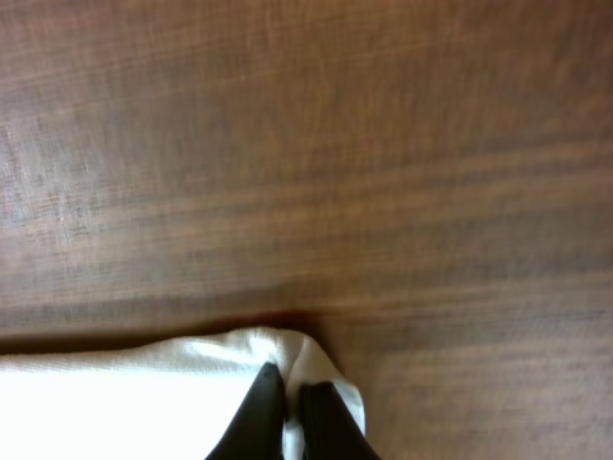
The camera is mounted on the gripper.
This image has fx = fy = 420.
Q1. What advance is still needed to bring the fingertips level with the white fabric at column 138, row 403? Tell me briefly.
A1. About 0.9 cm, forward only.

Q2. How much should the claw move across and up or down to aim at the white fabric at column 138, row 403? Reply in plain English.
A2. 4.3 cm to the left and 1.8 cm down, then it's aligned.

